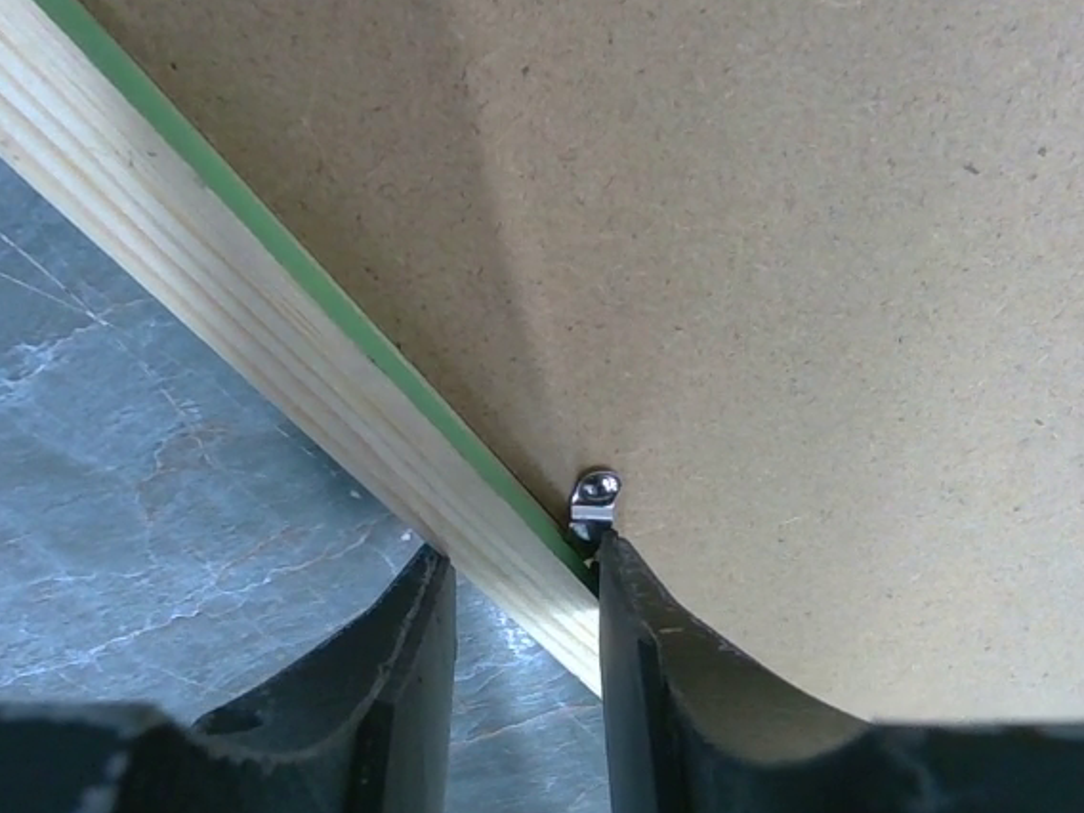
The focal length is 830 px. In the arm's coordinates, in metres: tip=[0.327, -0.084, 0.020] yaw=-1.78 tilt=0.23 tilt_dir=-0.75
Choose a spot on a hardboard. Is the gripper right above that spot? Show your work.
Hardboard: at (861, 258)
Spot straight below the gripper: (529, 553)
Gap right in the picture ≈ 0.047 m
Gap up in the picture ≈ 0.056 m
Picture right, in the arm's axes = (cos(yaw), sin(yaw)) = (cos(-1.78), sin(-1.78)) = (-0.208, -0.978)
Picture up, in the arm's axes = (-sin(yaw), cos(yaw)) = (0.978, -0.208)
Move = gap right · picture right + gap up · picture up = 0.047 · (-0.208, -0.978) + 0.056 · (0.978, -0.208) = (0.045, -0.058) m
Target = tip + move = (0.327, -0.084) + (0.045, -0.058) = (0.372, -0.142) m
Distance to move = √(0.045² + (-0.058)²) = 0.073 m
Lined up (within 0.02 m)? 0.073 ≥ 0.02, so no
